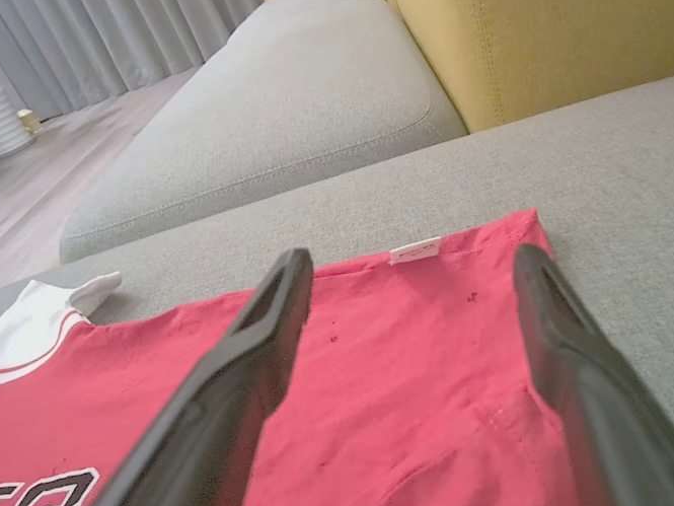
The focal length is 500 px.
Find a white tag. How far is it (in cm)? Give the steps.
Location: (421, 249)
Edges: (390, 257), (439, 245)
Size in the image = √((439 − 390)² + (257 − 245)²) = 50 px
Real size ≈ 2.7 cm
Distance from the camera = focal length × real size / size in the image = 500 × 2.7 / 50 = 27.0 cm
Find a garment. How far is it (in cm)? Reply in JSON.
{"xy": [412, 452], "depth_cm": 18.4}
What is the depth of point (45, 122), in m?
3.662
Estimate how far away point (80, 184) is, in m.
2.022
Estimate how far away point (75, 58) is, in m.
3.514
